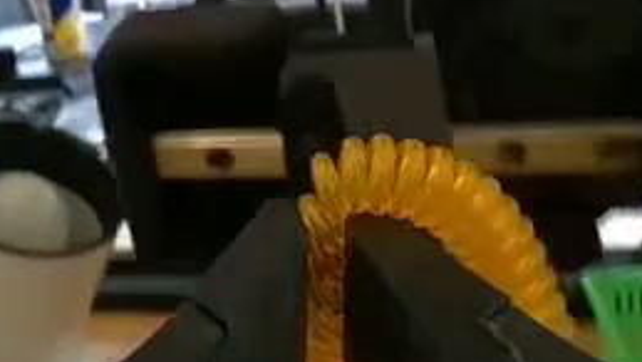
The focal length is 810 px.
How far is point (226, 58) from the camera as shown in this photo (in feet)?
0.528

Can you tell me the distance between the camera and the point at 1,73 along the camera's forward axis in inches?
72.13

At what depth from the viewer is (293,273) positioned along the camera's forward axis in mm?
83

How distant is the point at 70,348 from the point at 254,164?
0.380 metres

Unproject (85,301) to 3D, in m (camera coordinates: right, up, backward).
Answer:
(-0.137, -0.069, -0.461)

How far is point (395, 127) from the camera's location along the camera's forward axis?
14.4cm

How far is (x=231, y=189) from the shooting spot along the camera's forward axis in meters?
0.177

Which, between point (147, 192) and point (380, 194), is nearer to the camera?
point (380, 194)

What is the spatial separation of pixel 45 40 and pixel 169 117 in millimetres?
1891

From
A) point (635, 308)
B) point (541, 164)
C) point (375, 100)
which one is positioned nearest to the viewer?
point (375, 100)

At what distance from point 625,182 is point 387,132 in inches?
2.27

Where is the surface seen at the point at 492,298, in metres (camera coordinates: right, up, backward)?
(0.016, -0.011, -0.079)

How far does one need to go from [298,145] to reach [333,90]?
13 millimetres

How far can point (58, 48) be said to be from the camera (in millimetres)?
1897

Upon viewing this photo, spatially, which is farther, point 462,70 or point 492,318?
point 462,70

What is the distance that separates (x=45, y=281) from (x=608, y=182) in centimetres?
31.9

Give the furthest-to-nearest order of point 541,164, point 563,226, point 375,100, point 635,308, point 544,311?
point 635,308 → point 563,226 → point 541,164 → point 375,100 → point 544,311

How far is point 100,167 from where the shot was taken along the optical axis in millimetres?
469

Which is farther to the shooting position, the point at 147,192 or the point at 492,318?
the point at 147,192

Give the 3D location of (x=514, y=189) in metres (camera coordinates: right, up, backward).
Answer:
(0.040, -0.001, -0.176)

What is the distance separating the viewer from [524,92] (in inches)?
6.68

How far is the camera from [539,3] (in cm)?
16.7

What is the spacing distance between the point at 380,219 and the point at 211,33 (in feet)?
0.256
